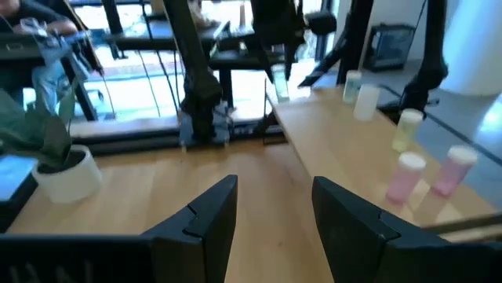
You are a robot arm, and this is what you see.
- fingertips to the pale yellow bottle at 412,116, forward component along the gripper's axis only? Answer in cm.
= 25.3
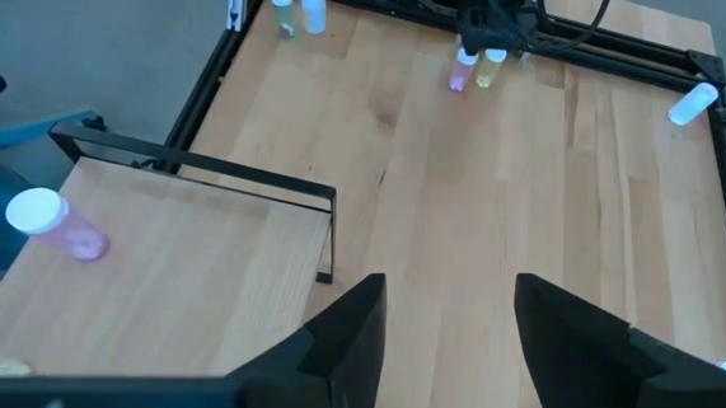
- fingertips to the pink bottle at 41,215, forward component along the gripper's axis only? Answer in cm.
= 11.9
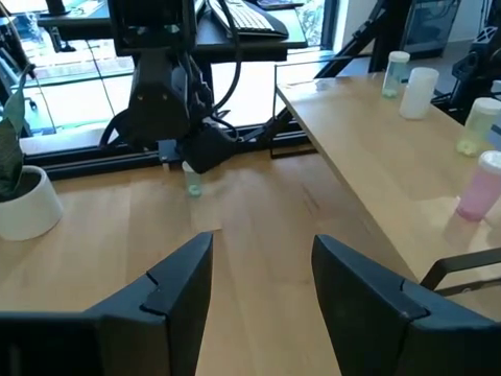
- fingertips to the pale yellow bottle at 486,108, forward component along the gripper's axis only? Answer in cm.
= 26.3
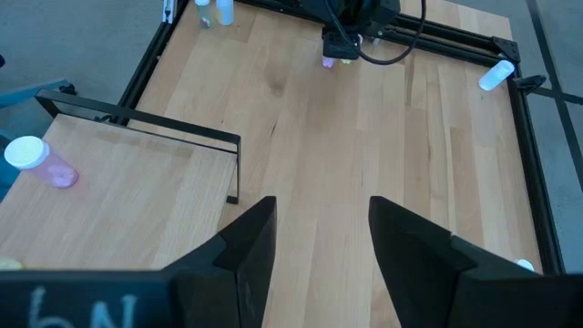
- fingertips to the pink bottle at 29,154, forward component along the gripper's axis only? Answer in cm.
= 12.0
